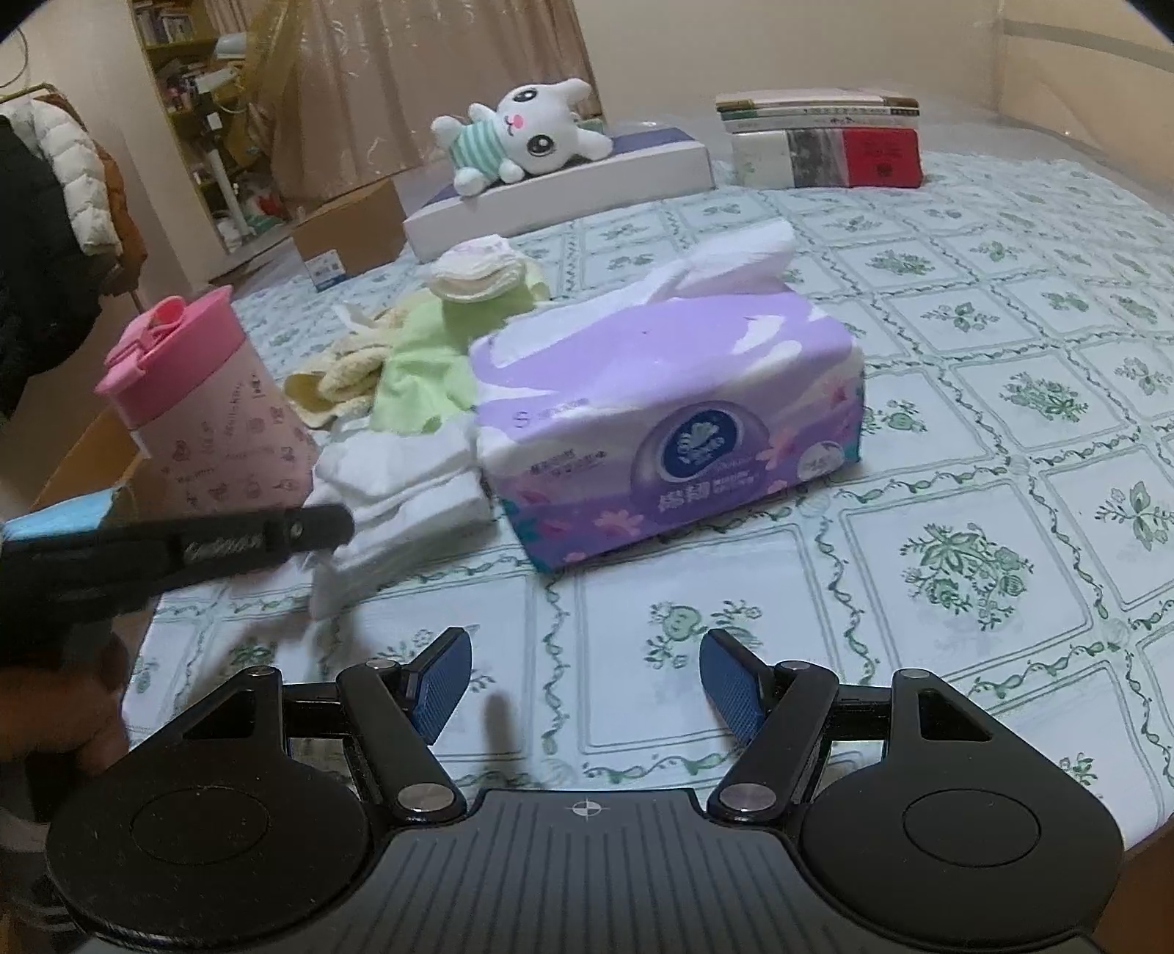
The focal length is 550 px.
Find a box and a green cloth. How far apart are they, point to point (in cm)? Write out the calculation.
Box: pixel (662, 415), depth ≈ 17.1 cm
Green cloth: pixel (425, 385), depth ≈ 29.4 cm
Gap in the image plane ≈ 12.1 cm
Depth gap = 29.4 − 17.1 = 12.3 cm
Distance = √(gap in the image plane² + depth gap²) = √(12.1² + 12.3²) = 17.3 cm
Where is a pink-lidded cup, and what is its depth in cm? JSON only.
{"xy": [189, 385], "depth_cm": 20.1}
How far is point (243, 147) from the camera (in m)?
1.508
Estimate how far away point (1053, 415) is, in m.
0.194
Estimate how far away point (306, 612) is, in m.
0.232
